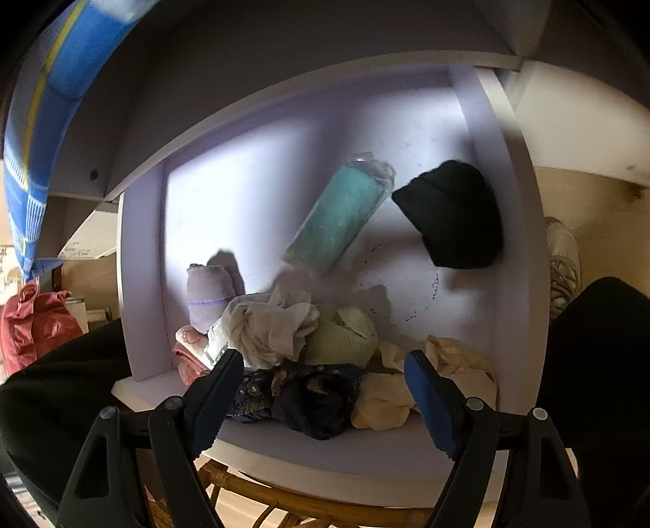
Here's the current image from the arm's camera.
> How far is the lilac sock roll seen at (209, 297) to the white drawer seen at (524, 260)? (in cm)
30.8 cm
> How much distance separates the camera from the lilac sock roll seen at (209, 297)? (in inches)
10.8 in
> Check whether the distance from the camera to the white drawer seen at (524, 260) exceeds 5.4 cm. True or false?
true
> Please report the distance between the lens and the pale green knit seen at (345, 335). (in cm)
20.4 cm
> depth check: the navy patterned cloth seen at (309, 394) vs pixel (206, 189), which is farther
pixel (206, 189)
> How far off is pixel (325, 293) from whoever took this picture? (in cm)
24.9 cm
